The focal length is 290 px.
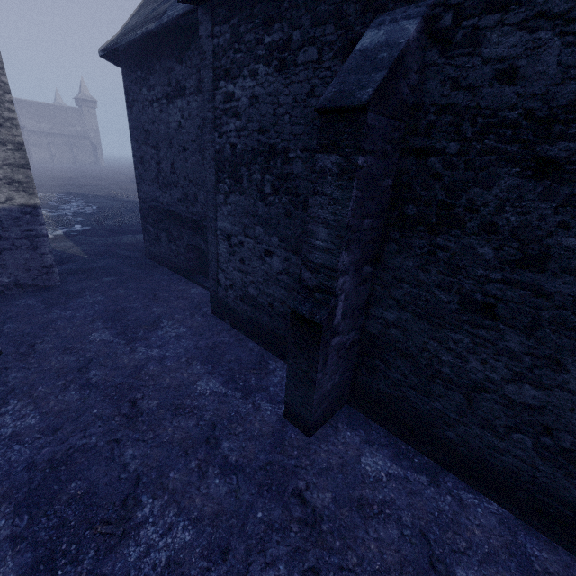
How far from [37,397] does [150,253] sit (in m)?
7.80

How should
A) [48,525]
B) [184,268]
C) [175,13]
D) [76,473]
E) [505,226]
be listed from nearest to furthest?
1. [505,226]
2. [48,525]
3. [76,473]
4. [175,13]
5. [184,268]

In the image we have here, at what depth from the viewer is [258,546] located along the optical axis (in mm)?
3400

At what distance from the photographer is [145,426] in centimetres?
479

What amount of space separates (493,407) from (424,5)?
15.9 ft

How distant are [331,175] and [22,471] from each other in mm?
5761

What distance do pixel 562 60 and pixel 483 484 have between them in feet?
16.7

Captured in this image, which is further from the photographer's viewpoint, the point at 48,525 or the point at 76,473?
the point at 76,473

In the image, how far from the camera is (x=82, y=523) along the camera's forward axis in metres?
3.49

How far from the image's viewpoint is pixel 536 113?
9.30ft

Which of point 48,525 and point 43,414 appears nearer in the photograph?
point 48,525

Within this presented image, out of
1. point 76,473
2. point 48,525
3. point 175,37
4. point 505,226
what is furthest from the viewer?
point 175,37

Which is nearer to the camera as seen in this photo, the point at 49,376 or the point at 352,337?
the point at 352,337

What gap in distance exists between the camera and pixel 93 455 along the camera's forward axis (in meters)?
4.27

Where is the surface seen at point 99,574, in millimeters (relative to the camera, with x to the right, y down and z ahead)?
(-2016, 3066, 3080)

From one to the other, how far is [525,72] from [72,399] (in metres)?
7.82

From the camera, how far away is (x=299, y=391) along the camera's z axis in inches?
183

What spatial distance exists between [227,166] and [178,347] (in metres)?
4.30

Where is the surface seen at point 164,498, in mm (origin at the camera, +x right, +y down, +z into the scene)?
(-1637, 2781, 3811)

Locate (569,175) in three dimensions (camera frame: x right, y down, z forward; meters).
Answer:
(2.72, -1.09, 2.78)

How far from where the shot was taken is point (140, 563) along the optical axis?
3.19 m

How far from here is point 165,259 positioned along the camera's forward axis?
11344mm

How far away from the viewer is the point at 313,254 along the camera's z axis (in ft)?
12.7
